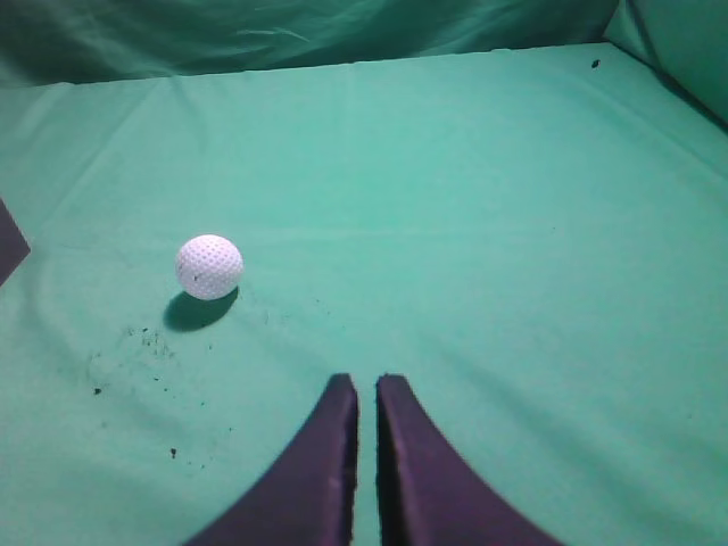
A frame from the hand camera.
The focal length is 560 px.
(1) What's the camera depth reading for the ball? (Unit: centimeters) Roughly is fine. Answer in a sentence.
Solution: That's 32 cm.
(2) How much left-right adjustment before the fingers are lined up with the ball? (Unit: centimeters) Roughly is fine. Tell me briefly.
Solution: Just about 8 cm left.
